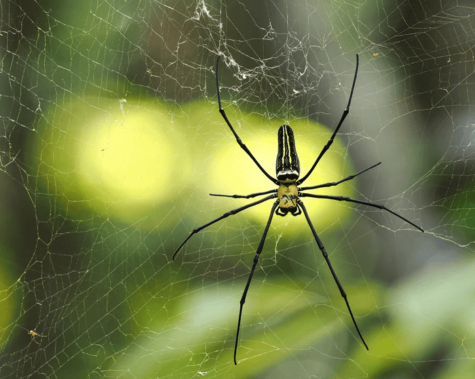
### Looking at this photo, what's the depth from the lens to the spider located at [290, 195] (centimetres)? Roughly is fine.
~20 centimetres

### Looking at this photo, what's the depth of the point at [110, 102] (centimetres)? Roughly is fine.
~24 centimetres

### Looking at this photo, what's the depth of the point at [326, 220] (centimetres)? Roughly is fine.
~24 centimetres

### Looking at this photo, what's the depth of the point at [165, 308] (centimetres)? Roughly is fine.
~21 centimetres

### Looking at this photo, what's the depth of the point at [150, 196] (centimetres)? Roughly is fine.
~24 centimetres

